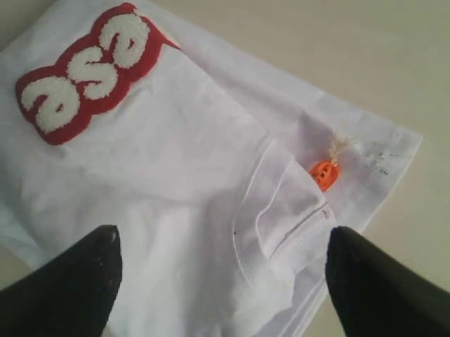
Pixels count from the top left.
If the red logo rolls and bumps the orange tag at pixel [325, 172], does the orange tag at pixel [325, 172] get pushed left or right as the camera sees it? Right
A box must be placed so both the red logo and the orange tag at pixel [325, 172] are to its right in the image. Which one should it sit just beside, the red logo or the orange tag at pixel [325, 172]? The red logo
